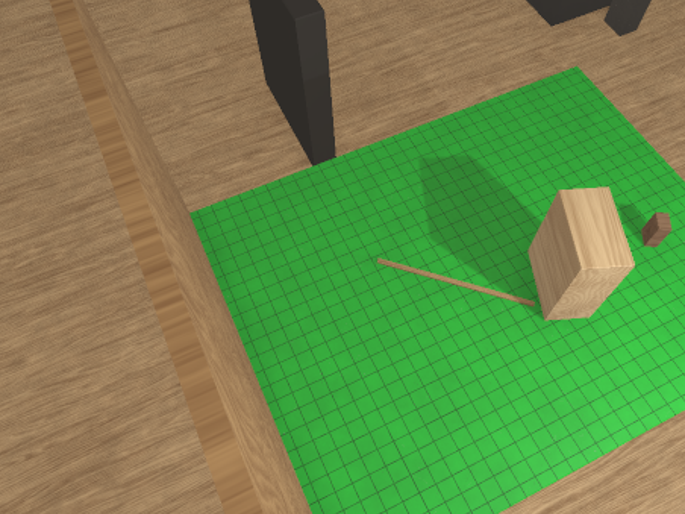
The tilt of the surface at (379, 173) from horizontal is 0 degrees.
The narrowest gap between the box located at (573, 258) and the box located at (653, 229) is 13.6 cm.
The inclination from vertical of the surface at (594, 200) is 90 degrees.
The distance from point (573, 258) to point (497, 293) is 18.5 cm.
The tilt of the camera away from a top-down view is 30 degrees.
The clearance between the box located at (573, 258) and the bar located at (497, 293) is 1.0 cm.
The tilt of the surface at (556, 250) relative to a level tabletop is 90 degrees.
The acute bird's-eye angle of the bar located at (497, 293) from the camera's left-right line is 19 degrees.
